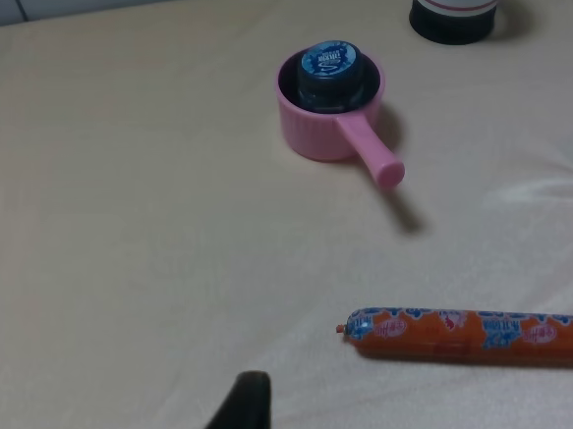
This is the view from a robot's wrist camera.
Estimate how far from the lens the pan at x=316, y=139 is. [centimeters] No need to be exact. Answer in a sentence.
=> The pan at x=316, y=139 appears at a camera distance of 46 centimetres.
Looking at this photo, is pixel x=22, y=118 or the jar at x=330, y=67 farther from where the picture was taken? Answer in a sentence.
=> Between pixel x=22, y=118 and the jar at x=330, y=67, the greater distance from the camera belongs to pixel x=22, y=118.
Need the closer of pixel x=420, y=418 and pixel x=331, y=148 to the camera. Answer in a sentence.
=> Comparing pixel x=420, y=418 with pixel x=331, y=148, the nearer to the camera is pixel x=420, y=418.
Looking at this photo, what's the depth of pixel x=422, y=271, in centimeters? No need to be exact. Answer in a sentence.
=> Looking through the camera, pixel x=422, y=271 is about 42 centimetres away.
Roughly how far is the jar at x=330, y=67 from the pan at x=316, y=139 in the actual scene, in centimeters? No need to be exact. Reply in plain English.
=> Straight-line distance, the jar at x=330, y=67 to the pan at x=316, y=139: 6 centimetres.
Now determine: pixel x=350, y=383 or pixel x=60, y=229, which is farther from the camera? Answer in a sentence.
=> In terms of distance to the camera, between pixel x=350, y=383 and pixel x=60, y=229 the larger belongs to pixel x=60, y=229.
